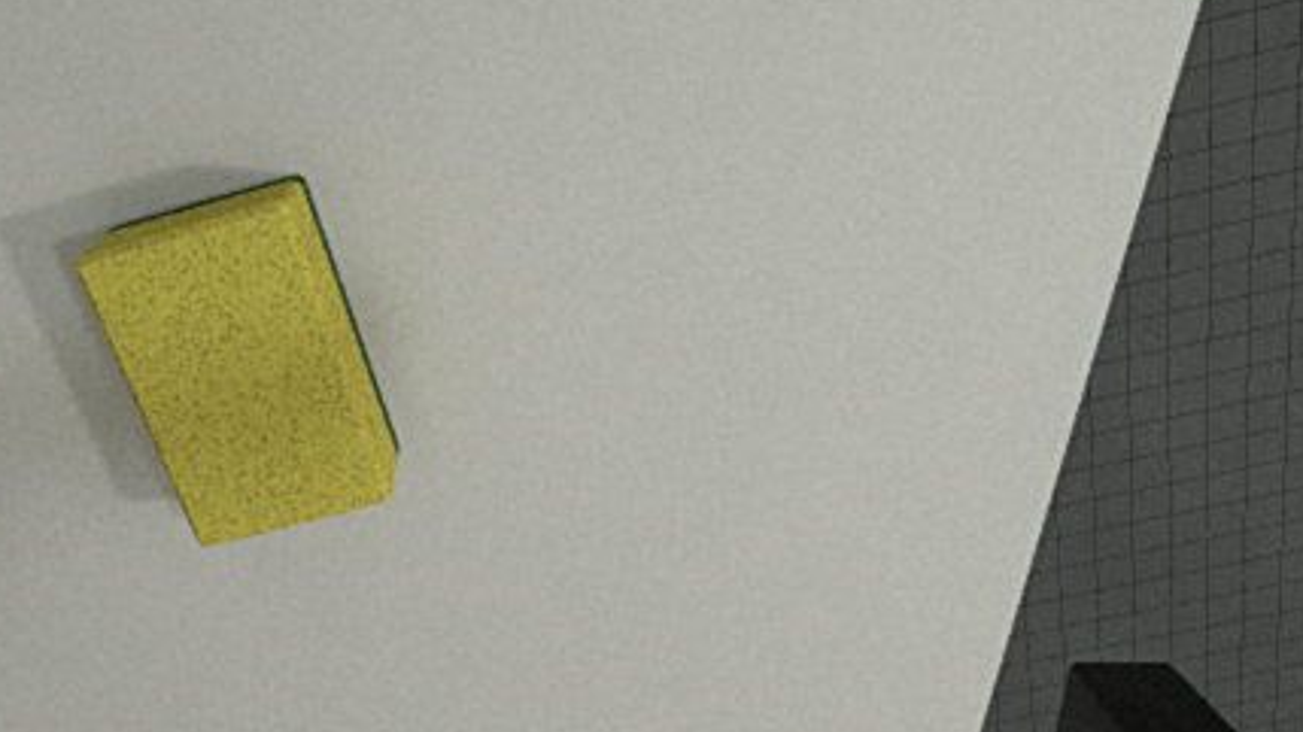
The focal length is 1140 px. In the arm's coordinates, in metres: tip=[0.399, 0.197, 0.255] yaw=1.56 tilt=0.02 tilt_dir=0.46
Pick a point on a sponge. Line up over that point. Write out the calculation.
Sponge: at (244, 359)
Going straight down, the gripper lands at: (491, 188)
Error right in the picture ≈ -0.063 m
Error up in the picture ≈ -0.037 m
Picture right, in the arm's axes = (cos(yaw), sin(yaw)) = (cos(1.56), sin(1.56)) = (0.011, 1.000)
Picture up, in the arm's axes = (-sin(yaw), cos(yaw)) = (-1.000, 0.011)
Move = error right × picture right + error up × picture up = -0.063 × (0.011, 1.000) + (-0.037) × (-1.000, 0.011) = (0.036, -0.063) m
Goal = tip + move = (0.399, 0.197) + (0.036, -0.063) = (0.435, 0.134) m
Distance to move = √(0.036² + (-0.063)²) = 0.073 m
Lined up before moving (within 0.02 m)? 0.073 ≥ 0.02, so no
